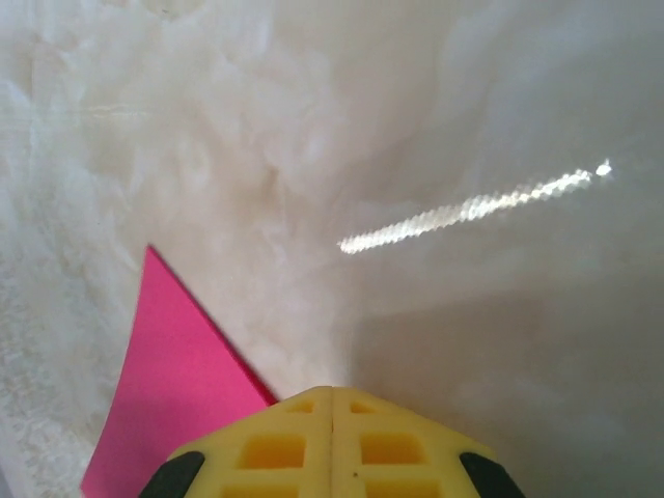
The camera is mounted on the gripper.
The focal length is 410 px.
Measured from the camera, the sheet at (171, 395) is 15.6 cm away.
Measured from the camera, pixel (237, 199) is 10.6 cm away.
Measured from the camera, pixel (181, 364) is 14.5 cm away.
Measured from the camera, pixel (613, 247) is 5.9 cm away.
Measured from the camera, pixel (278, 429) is 7.1 cm away.
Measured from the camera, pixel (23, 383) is 30.5 cm away.
